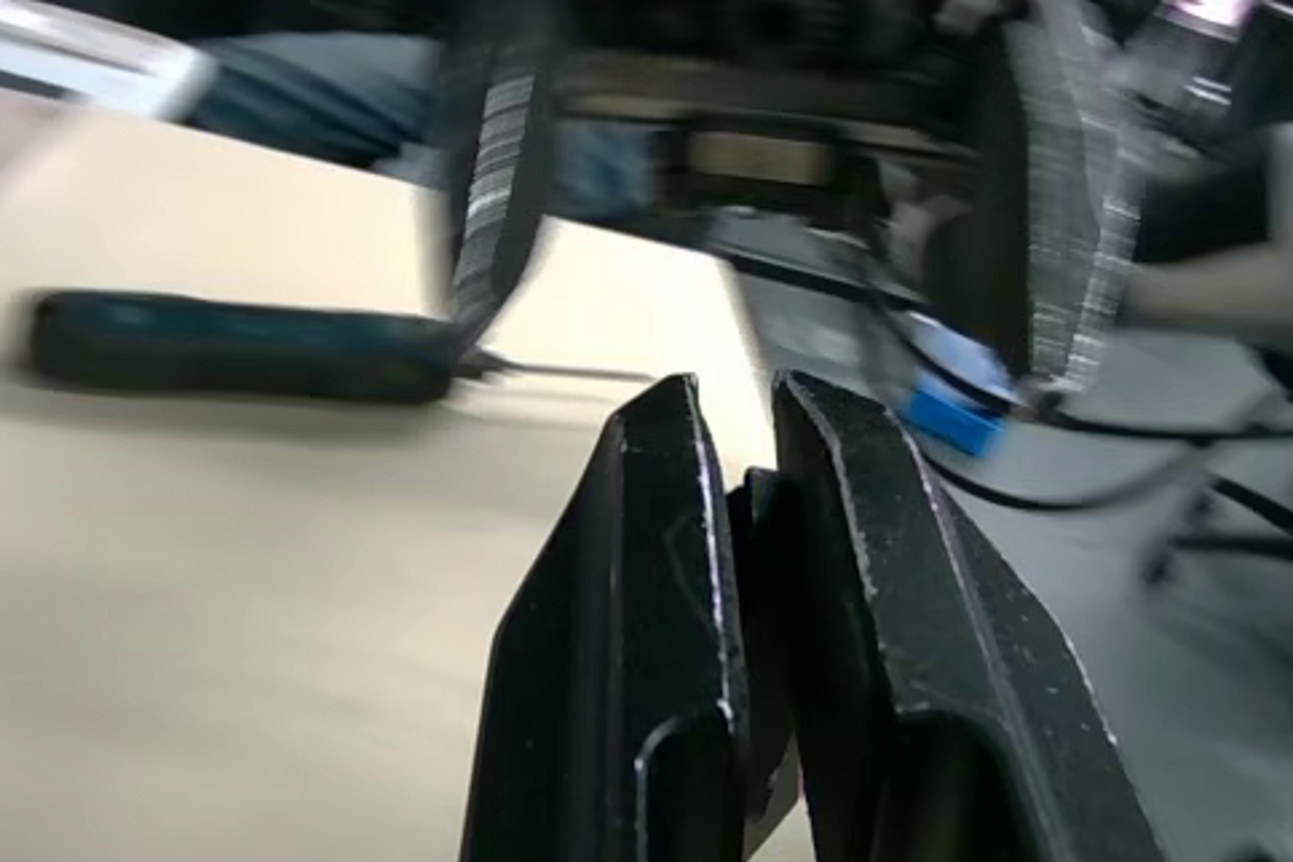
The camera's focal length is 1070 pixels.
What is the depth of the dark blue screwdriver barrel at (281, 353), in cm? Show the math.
Physical span ≈ 15.8 cm
Edges: (28, 335), (456, 366)
Span in pixels = √((456 - 28)² + (366 - 335)²) = 429 px
Distance = focal length · physical span / span in pixels = 1070 · 15.8 / 429 = 39.4 cm
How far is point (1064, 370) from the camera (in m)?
0.115
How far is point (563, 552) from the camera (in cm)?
7.1
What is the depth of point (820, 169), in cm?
17.9
